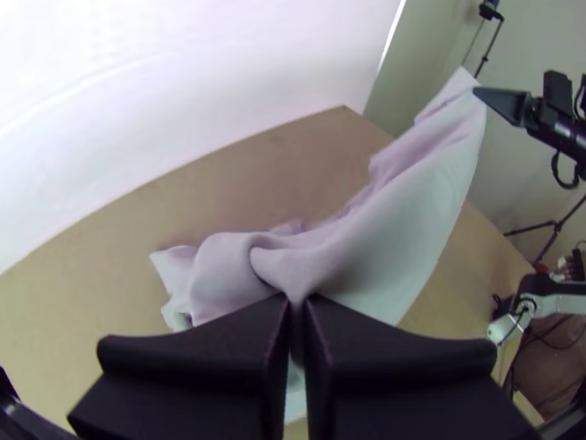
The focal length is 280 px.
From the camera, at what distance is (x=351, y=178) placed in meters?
0.60

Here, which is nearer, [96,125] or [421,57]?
[96,125]

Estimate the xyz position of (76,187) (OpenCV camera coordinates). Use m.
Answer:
(-0.378, -0.057, 0.381)

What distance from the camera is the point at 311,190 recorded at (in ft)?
1.81

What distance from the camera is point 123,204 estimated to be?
44.6cm

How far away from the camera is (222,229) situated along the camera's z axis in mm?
460

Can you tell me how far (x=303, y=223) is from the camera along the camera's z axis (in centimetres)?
49.8

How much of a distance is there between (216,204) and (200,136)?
169mm

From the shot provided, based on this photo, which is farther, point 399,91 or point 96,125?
point 399,91

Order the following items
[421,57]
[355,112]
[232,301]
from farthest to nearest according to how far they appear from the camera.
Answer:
1. [421,57]
2. [355,112]
3. [232,301]

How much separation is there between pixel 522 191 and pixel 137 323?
6.861ft

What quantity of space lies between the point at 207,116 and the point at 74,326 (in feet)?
1.50

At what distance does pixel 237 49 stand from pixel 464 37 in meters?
1.53

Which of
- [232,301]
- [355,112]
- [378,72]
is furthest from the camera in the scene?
[378,72]

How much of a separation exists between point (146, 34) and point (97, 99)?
12.3 cm

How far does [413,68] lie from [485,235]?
2.951 ft

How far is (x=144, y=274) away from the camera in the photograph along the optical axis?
383 mm

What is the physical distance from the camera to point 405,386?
37 millimetres

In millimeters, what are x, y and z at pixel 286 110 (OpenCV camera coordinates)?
(-19, -290, 705)

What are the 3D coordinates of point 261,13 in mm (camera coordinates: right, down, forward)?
(-61, -396, 430)

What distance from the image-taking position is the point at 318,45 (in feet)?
1.98

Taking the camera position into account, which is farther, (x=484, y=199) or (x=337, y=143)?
(x=484, y=199)

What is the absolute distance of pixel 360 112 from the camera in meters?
1.01
